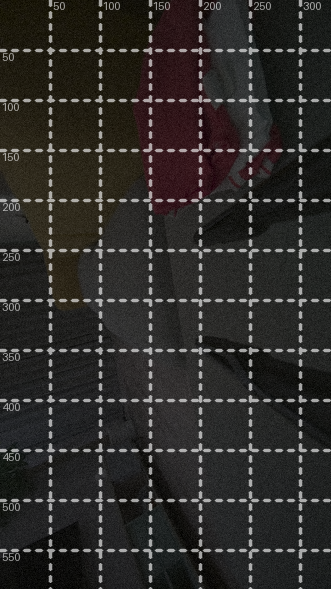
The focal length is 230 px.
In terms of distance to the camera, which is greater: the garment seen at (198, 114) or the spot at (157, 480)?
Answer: The spot at (157, 480)
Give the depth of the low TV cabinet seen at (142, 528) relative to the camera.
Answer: 1.74 m
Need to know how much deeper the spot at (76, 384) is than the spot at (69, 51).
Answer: 3.05 m
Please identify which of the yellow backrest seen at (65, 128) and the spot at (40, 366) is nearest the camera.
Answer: The yellow backrest seen at (65, 128)
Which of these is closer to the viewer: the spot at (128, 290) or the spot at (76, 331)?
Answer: The spot at (128, 290)
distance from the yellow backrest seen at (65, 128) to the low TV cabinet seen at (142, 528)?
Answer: 2.57 m
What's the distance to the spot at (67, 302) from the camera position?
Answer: 2.67 m
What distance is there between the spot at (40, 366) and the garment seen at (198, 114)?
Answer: 3.86 m
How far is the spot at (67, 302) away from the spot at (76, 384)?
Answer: 1.53 m
